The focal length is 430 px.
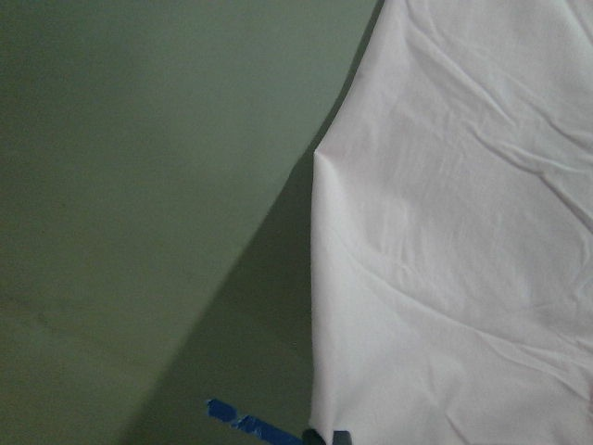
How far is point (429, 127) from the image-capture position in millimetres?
296

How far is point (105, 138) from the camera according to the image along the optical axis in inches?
10.48

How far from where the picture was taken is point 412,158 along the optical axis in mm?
292

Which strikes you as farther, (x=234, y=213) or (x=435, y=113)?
(x=435, y=113)

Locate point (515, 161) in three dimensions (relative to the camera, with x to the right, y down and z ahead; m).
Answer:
(0.154, -0.045, 0.303)

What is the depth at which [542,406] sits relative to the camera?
297 mm

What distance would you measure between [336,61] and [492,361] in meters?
0.23

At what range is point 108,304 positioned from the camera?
0.853 ft

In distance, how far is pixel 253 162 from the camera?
0.28 meters

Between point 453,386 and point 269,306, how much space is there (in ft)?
0.43

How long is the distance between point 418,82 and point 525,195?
0.11 meters

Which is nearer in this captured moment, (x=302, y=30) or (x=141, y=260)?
(x=141, y=260)

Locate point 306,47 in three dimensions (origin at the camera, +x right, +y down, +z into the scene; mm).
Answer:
(6, -119, 288)

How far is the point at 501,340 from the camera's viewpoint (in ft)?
0.96

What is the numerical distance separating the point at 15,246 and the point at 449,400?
0.28 meters

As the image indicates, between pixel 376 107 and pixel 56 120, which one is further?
pixel 376 107

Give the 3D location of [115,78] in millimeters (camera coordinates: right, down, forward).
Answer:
(-114, -92, 269)

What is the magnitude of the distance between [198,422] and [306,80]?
22.8cm

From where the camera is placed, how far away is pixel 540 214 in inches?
11.98

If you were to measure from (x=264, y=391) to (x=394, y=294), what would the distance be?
10.3 centimetres

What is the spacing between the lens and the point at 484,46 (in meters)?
0.31
